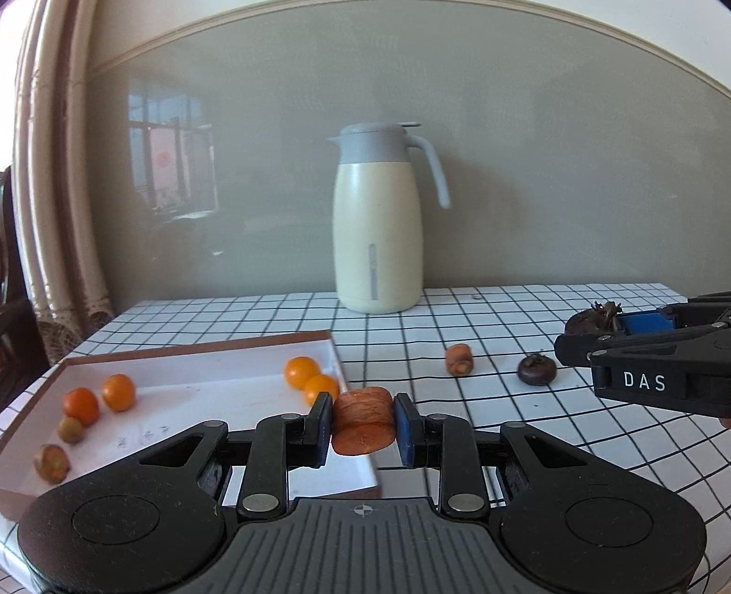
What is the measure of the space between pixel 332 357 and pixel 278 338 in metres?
0.06

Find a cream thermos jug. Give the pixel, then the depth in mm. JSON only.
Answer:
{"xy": [378, 228], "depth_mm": 466}

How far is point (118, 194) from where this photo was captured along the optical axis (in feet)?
1.90

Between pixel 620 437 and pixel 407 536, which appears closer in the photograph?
pixel 407 536

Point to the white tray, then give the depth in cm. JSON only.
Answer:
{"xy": [186, 387], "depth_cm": 33.4}

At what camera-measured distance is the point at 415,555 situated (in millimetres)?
45

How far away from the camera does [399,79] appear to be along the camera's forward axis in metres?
0.52

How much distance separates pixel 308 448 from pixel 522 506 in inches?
2.54

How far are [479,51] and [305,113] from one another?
1.094ft

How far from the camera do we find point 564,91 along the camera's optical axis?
500 mm

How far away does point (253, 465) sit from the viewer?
0.237ft

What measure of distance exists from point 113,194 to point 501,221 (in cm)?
77.9

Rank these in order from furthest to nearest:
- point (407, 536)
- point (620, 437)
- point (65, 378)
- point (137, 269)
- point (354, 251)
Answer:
1. point (137, 269)
2. point (354, 251)
3. point (65, 378)
4. point (620, 437)
5. point (407, 536)

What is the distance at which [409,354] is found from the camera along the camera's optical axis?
1.309ft

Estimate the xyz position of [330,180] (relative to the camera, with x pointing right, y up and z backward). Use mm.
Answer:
(-59, 199, -577)

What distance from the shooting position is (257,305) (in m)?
0.57

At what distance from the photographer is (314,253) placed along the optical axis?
61.6 centimetres

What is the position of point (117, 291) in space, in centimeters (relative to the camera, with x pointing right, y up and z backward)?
(-55.6, 2.0, -64.5)

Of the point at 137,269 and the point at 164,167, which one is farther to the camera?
the point at 137,269
